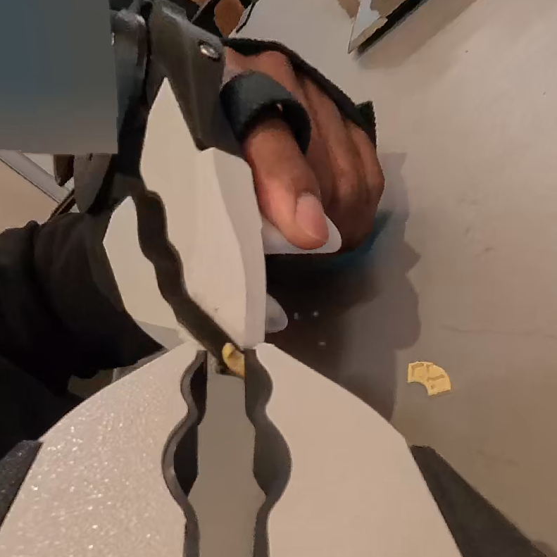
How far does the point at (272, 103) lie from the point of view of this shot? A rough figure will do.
That's 18 centimetres.
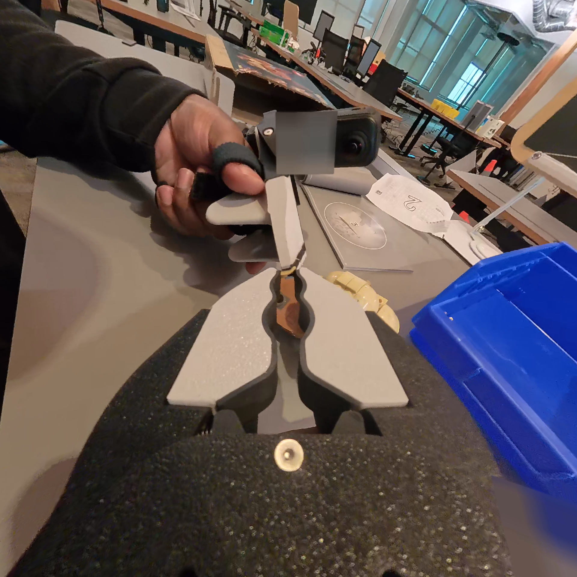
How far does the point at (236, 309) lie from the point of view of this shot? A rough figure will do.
That's 9 centimetres.
